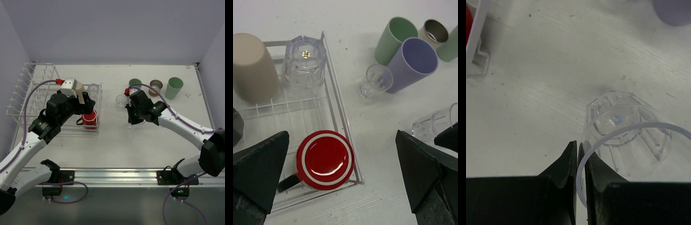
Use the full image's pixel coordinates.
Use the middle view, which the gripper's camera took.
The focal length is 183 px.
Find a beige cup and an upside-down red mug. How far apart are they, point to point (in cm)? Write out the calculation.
Beige cup: at (249, 65), depth ≈ 23.7 cm
Upside-down red mug: at (325, 159), depth ≈ 24.8 cm
Offset in the image plane ≈ 15.9 cm
Depth offset = 24.8 - 23.7 = 1.1 cm
Distance = √(offset in the image plane² + depth offset²) = √(15.9² + 1.1²) = 15.9 cm
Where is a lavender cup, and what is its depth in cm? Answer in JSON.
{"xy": [415, 63], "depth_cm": 42.0}
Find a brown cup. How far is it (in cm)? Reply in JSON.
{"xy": [434, 33], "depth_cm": 50.6}
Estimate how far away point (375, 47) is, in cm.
50.3
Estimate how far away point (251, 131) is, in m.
0.350
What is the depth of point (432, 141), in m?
0.353
